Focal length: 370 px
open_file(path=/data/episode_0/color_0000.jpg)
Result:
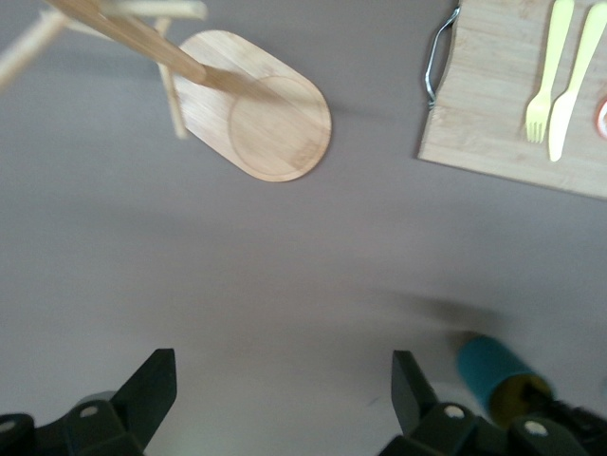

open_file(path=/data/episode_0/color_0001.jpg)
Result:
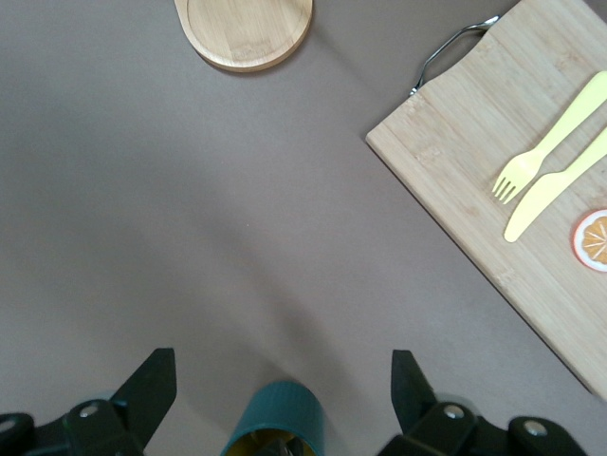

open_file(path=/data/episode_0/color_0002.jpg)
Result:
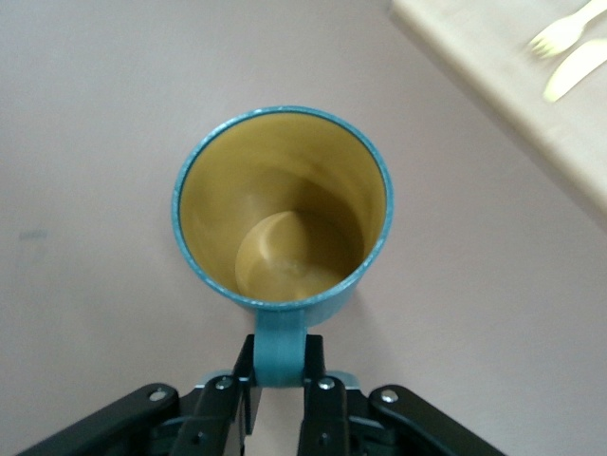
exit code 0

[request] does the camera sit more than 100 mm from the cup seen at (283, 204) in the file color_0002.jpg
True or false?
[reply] True
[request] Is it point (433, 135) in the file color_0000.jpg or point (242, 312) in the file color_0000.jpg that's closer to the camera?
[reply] Point (433, 135) in the file color_0000.jpg
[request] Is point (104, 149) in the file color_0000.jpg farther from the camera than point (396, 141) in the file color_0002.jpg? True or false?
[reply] True
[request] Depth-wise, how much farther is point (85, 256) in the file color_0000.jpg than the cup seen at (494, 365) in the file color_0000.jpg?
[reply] 77 mm
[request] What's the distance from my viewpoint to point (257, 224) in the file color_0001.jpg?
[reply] 370 mm
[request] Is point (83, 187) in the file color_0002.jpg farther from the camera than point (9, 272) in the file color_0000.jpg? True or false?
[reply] False
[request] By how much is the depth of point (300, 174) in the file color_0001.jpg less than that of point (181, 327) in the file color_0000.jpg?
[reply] 165 mm
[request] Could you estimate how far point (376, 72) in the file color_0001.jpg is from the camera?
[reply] 371 mm
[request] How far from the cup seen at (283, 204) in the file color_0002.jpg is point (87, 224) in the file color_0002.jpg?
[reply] 161 mm
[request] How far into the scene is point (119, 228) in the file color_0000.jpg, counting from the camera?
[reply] 506 mm
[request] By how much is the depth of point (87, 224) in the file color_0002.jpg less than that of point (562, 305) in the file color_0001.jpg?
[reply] 66 mm
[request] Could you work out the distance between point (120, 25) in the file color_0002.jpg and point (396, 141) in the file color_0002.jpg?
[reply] 277 mm
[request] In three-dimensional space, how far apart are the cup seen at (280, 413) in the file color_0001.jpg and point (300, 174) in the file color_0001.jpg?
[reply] 217 mm
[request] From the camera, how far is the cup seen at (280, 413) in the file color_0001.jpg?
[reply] 286 mm
